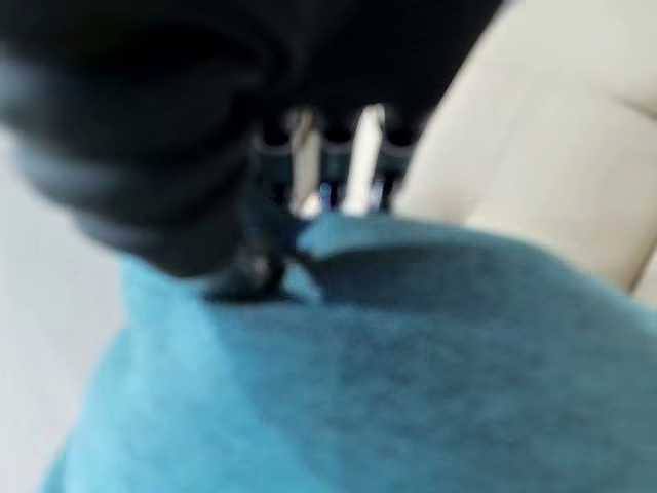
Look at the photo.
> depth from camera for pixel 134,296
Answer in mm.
93 mm, roughly.
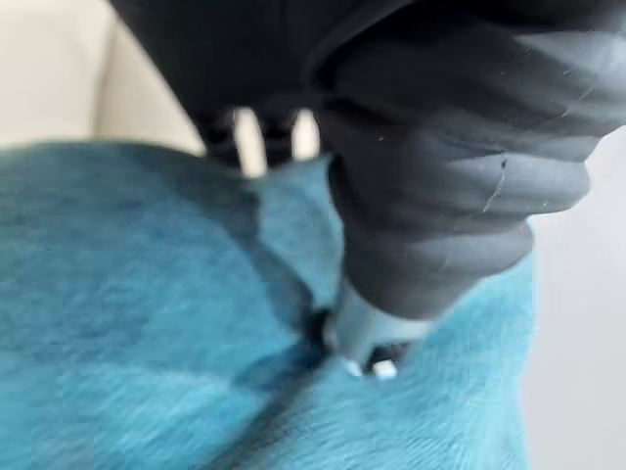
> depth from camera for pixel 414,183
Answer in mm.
61 mm, roughly.
